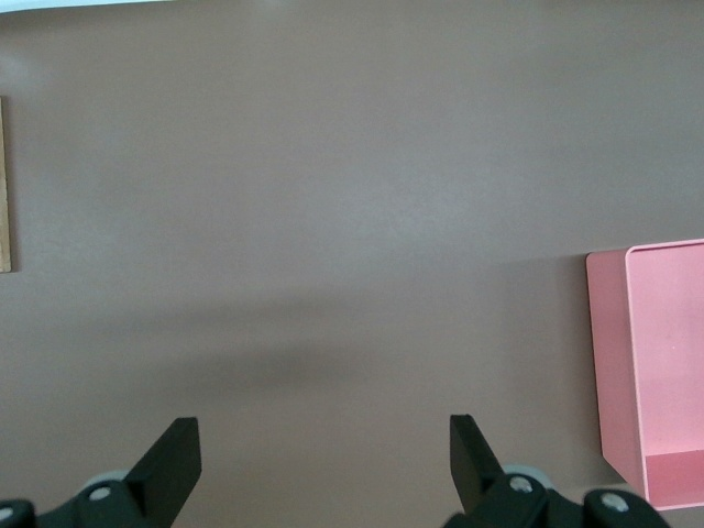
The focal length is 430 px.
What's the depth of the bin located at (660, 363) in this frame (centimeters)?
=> Approximately 59.8 centimeters.
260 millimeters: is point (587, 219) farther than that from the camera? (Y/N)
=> Y.
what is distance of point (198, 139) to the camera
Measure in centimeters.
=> Approximately 58.2 centimeters.
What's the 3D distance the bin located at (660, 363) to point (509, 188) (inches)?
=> Approximately 12.9 inches.
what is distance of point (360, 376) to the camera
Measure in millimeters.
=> Approximately 596 millimeters.
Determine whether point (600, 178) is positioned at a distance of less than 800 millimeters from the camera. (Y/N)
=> Y.
